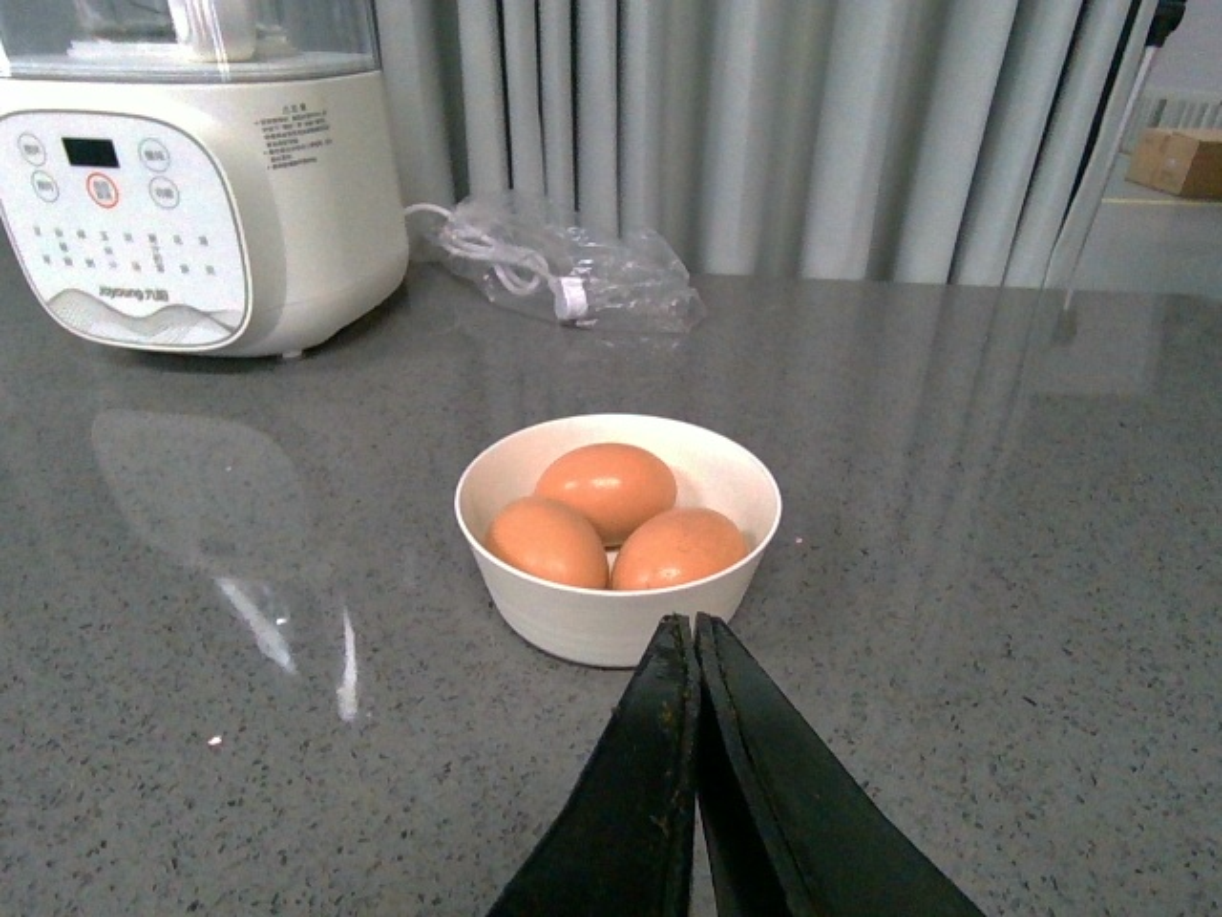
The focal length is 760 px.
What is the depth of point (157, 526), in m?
0.338
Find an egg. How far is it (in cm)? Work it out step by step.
Position in the image: (690, 543)
Opposite edges: (615, 561), (737, 531)
Size in pixels = √((737 - 615)² + (561 - 531)²) = 126 px
Actual size ≈ 4.5 cm
Depth = focal length × actual size / size in pixels = 760 × 4.5 / 126 = 27.1 cm
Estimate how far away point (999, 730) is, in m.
0.246
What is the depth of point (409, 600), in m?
0.297
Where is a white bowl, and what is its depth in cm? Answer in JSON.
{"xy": [583, 625], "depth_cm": 24.5}
